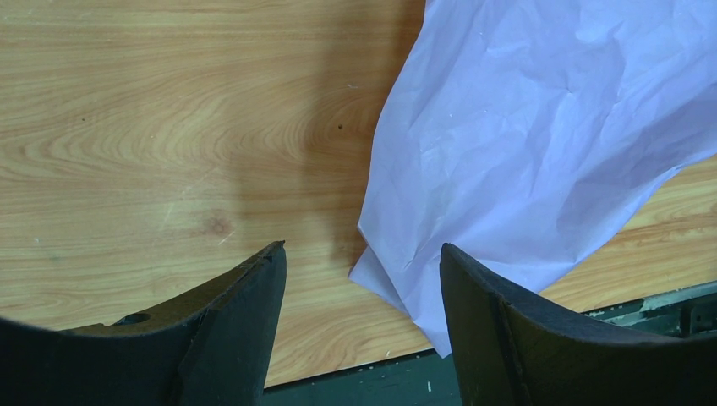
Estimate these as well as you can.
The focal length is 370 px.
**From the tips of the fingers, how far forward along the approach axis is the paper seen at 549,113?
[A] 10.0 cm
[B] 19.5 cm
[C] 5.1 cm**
A

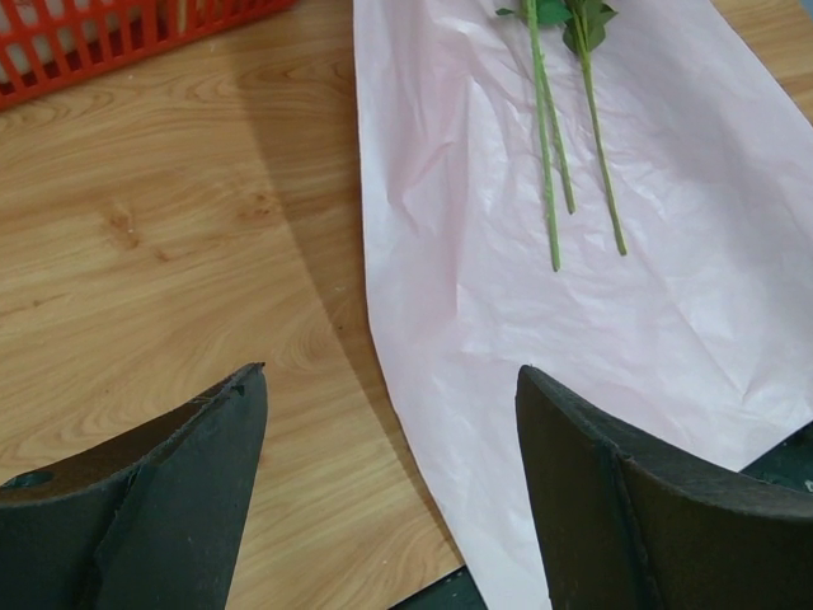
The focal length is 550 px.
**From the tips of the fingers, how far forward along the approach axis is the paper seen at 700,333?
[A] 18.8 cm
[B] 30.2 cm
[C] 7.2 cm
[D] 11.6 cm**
A

